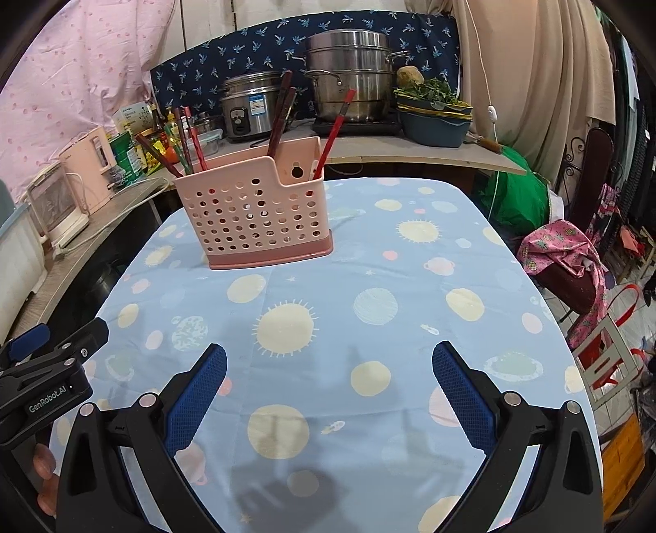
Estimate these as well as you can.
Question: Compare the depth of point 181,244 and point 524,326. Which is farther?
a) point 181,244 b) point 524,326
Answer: a

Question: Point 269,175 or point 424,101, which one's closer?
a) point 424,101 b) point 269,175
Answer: b

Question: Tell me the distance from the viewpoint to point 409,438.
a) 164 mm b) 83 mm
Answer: a

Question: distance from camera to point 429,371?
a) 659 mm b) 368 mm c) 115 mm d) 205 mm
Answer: d

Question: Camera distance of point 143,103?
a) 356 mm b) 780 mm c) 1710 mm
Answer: b

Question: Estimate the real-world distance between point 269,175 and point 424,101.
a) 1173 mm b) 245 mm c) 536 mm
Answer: c

